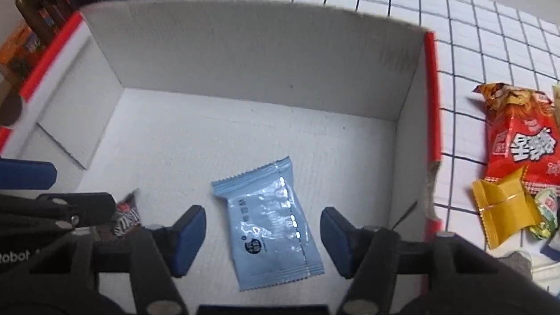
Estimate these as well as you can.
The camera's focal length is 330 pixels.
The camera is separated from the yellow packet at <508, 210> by 20.6 cm.
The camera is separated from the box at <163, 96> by 32.0 cm.
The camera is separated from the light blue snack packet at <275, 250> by 22.3 cm.
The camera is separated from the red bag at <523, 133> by 22.5 cm.
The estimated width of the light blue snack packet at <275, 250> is 5.3 cm.
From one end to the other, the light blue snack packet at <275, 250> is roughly 8.5 cm.
